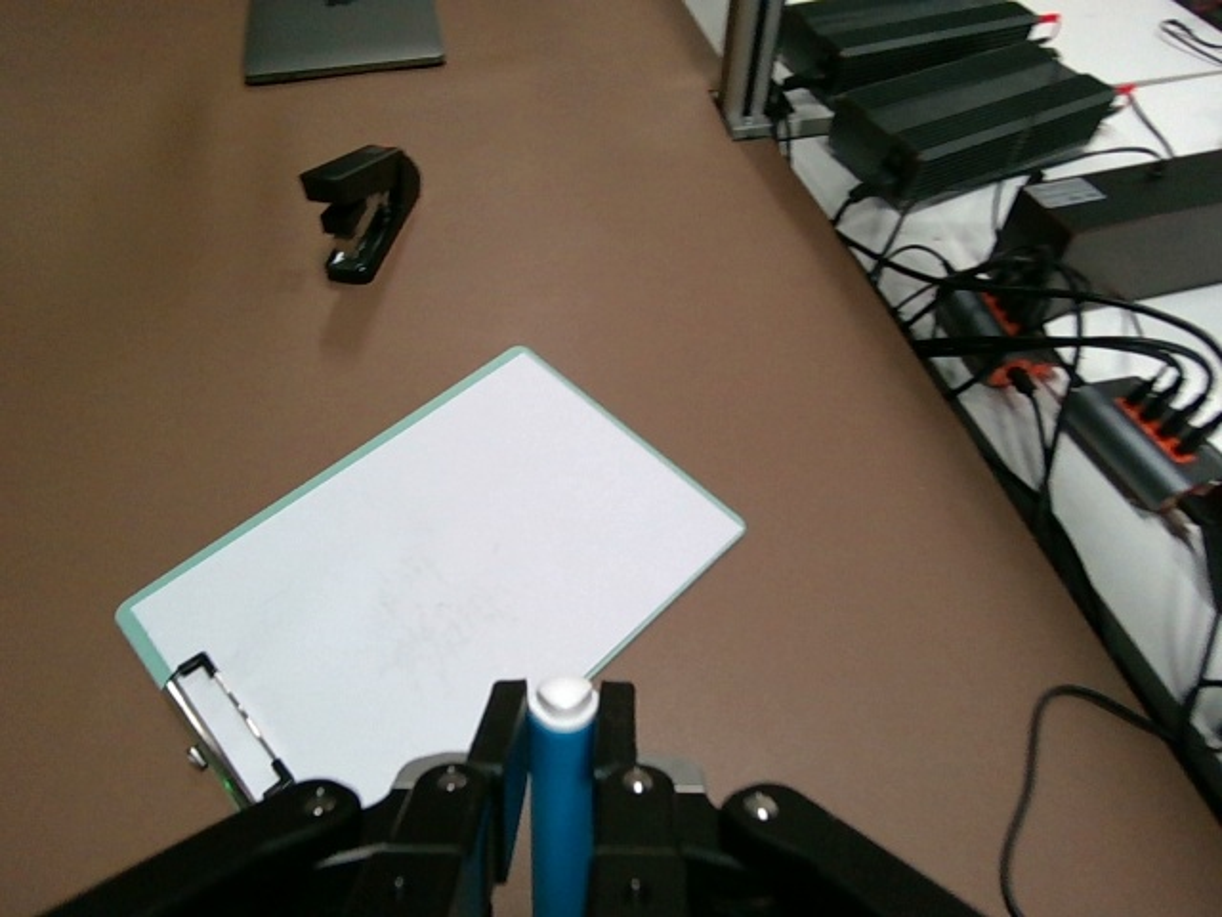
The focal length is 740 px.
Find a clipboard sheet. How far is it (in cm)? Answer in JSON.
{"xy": [506, 535], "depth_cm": 45.6}
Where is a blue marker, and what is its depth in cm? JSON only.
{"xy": [562, 702], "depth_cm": 15.6}
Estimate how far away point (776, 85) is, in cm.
77.3
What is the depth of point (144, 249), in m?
0.613
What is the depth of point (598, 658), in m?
0.411
